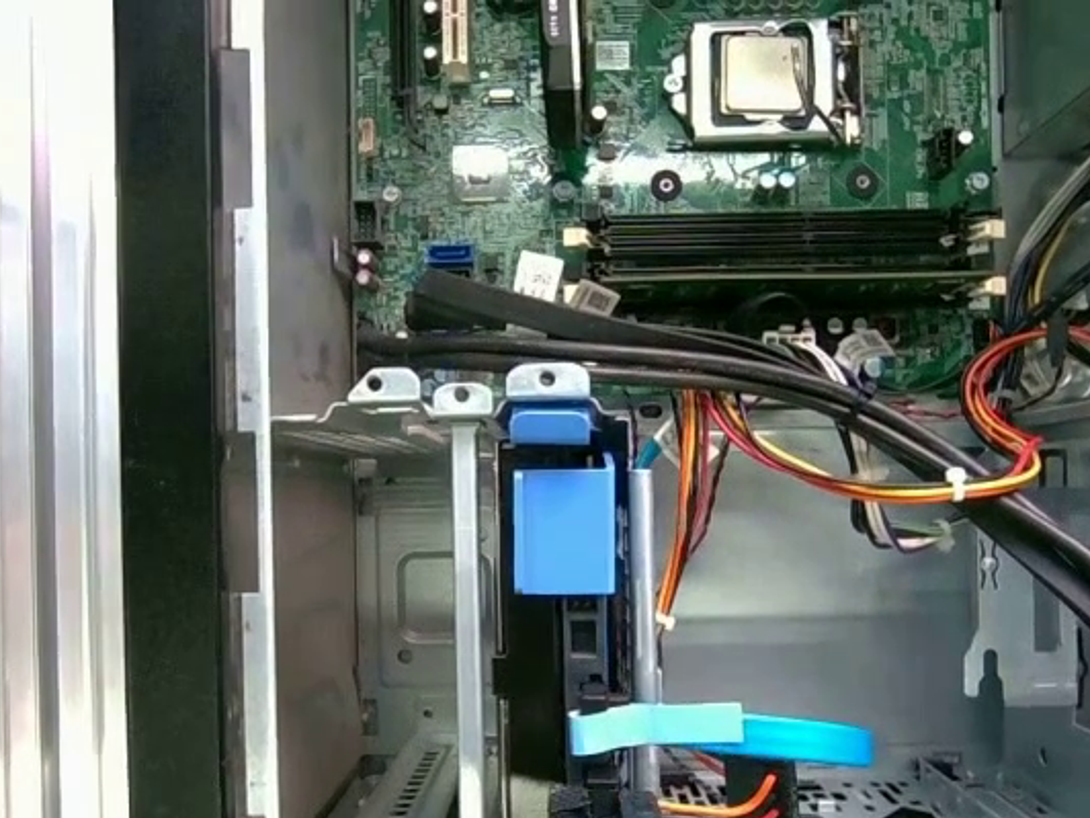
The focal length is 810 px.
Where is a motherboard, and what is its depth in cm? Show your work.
Pixel: (693, 154)
Opposite edges: (355, 180), (992, 180)
Apparent size = 992 - 355 = 637 px
Real size ≈ 24.2 cm
Distance from the camera = focal length * real size / apparent size = 810 * 24.2 / 637 = 30.8 cm
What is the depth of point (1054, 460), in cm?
27.4
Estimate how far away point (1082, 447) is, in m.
0.26
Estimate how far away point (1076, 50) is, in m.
0.27
